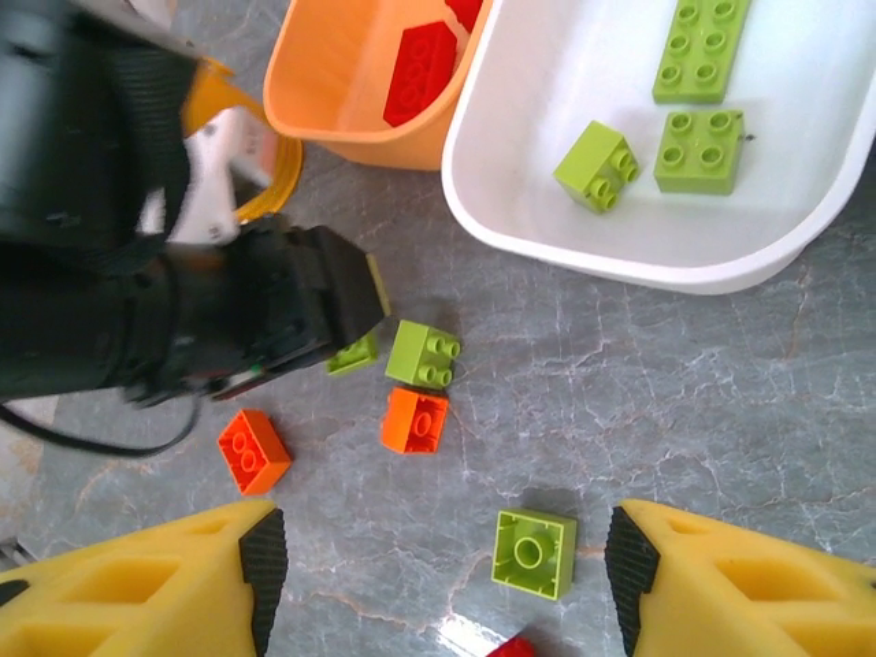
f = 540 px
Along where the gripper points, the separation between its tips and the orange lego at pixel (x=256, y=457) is 20.2 cm.
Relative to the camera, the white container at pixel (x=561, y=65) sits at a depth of 30.0 cm.
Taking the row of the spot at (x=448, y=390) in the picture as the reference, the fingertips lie below it.
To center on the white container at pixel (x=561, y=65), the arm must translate right.
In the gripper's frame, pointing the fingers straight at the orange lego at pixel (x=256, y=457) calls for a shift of 12.0 cm to the left and 15.4 cm down.
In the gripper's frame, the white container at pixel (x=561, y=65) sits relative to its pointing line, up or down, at 7.3 cm up.
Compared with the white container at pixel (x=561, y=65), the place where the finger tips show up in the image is lower.
